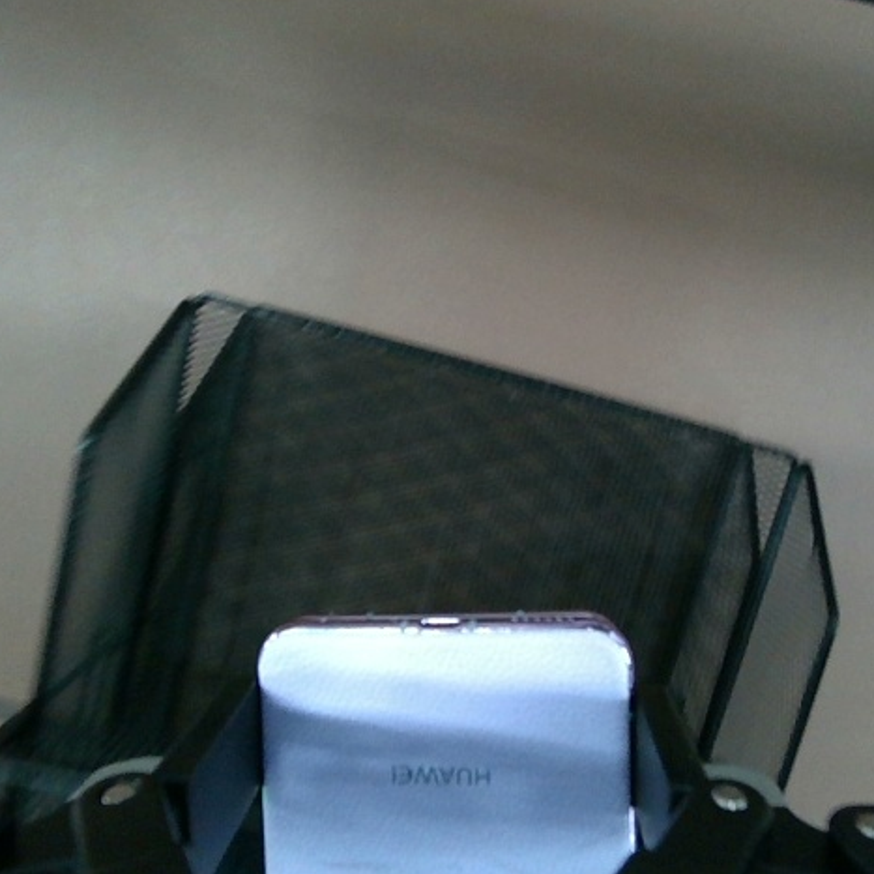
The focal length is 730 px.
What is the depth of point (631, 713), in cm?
14.3
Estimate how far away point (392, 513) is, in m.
0.346
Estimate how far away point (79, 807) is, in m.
0.106
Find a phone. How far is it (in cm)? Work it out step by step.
Position in the image: (448, 751)
Edges: (265, 755), (630, 751)
Size in the image = √((630 - 265)² + (755 - 751)²) = 365 px
True size ≈ 7.2 cm
Distance from the camera = focal length × true size / size in the image = 730 × 7.2 / 365 = 14.4 cm
